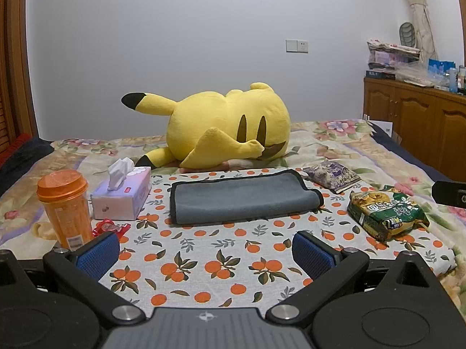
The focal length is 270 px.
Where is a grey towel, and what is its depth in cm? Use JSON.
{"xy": [276, 194], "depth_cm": 56.5}
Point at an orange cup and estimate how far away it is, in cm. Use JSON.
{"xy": [61, 191], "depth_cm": 34.8}
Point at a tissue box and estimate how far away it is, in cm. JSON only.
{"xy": [121, 204], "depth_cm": 50.4}
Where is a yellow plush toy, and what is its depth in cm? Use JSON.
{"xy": [212, 127], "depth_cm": 71.1}
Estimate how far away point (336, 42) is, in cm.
171.5
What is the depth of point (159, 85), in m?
1.794
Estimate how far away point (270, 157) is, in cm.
82.0
